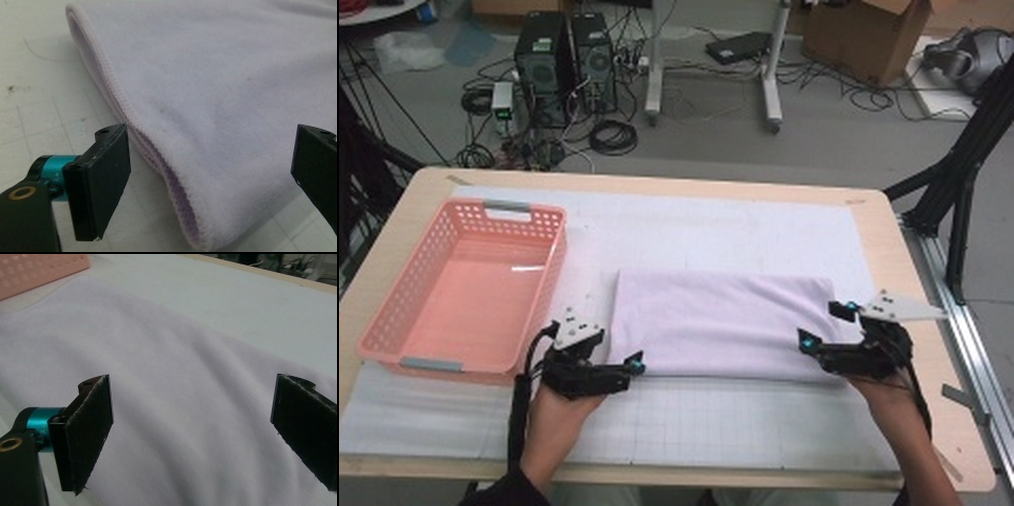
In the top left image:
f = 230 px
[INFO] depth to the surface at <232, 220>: 9.3 cm
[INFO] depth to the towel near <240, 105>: 16.0 cm
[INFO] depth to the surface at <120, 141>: 9.0 cm
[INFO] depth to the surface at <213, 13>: 22.2 cm
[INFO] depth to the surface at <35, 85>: 16.0 cm
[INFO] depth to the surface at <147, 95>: 14.6 cm
